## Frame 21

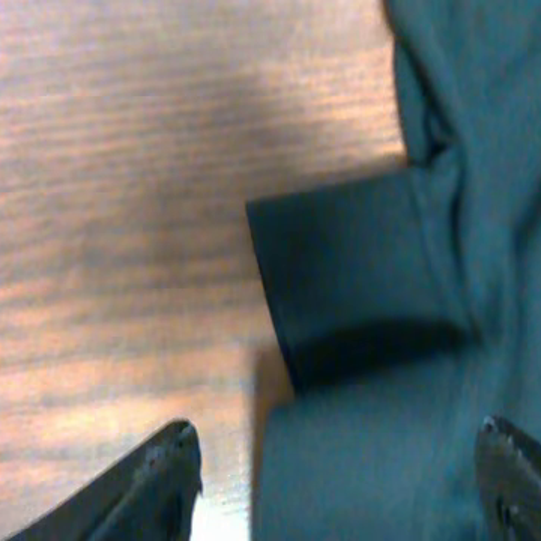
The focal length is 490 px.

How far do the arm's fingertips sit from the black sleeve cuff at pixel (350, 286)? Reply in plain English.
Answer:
Straight-line range from the fingertips to the black sleeve cuff at pixel (350, 286): 9.9 cm.
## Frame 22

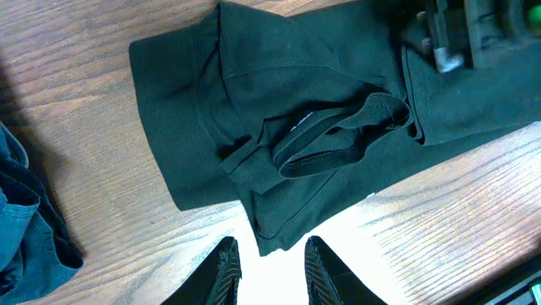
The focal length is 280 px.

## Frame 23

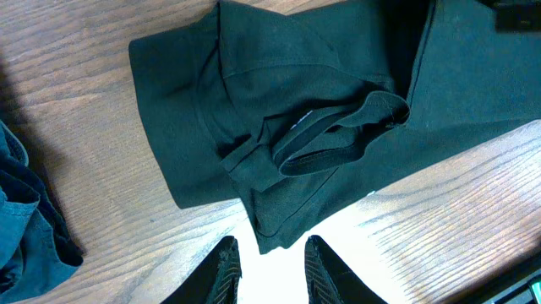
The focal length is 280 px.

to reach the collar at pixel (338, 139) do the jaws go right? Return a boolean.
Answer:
true
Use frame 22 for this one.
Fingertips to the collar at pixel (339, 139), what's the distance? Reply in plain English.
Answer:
Distance from the fingertips to the collar at pixel (339, 139): 20.6 cm.
